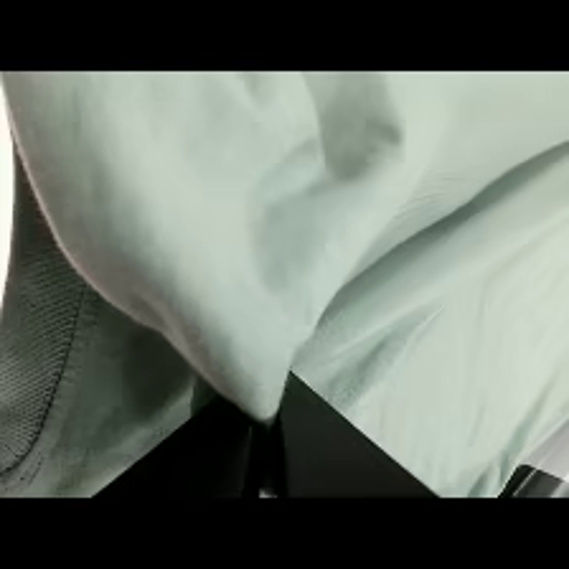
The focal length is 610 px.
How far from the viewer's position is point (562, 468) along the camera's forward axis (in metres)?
0.641
